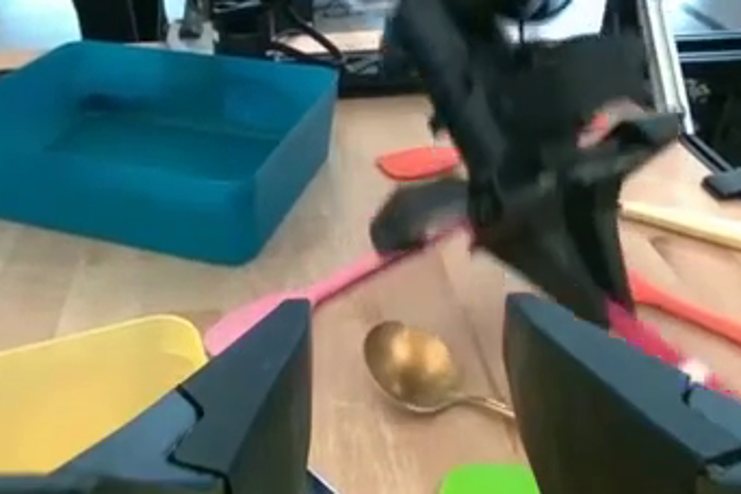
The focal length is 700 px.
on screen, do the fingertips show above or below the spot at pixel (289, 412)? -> Above.
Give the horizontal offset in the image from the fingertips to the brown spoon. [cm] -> Right 2.7cm.
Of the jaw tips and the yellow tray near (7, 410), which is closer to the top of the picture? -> The jaw tips.
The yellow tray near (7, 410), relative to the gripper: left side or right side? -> Left.
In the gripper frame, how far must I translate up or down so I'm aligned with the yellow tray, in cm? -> Down 13.8cm.
